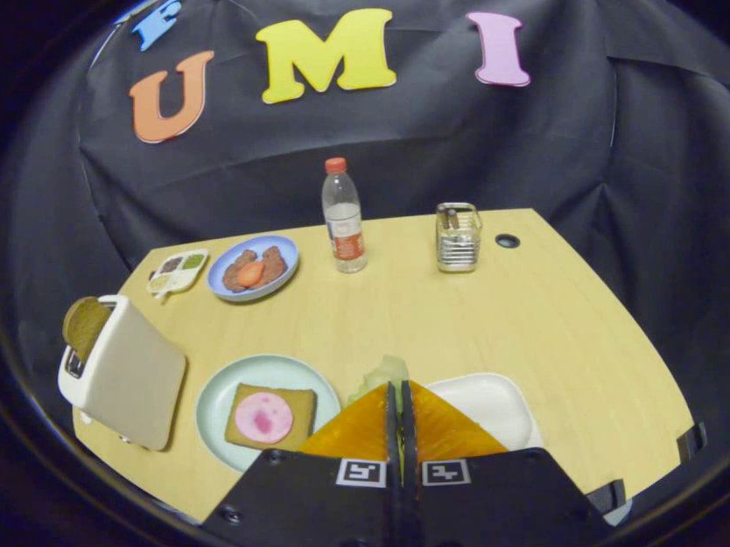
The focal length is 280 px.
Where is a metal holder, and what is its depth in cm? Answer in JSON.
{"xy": [458, 237], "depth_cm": 48.3}
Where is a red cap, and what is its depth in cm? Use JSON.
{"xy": [336, 165], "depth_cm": 39.7}
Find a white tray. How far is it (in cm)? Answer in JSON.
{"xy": [487, 405], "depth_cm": 27.4}
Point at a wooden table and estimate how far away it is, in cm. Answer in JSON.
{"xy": [450, 319], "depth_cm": 40.7}
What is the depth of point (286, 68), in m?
0.499
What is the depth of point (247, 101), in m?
0.531
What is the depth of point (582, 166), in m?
0.744
